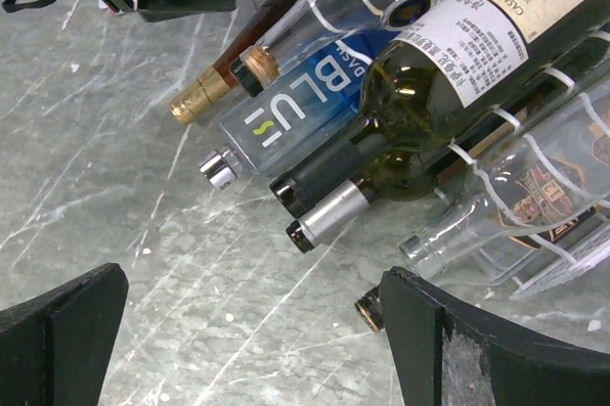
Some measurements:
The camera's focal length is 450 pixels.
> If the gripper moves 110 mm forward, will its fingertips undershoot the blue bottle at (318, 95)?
Yes
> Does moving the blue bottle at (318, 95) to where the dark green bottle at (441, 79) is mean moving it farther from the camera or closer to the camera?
closer
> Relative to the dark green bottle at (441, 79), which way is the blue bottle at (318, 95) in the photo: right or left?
left
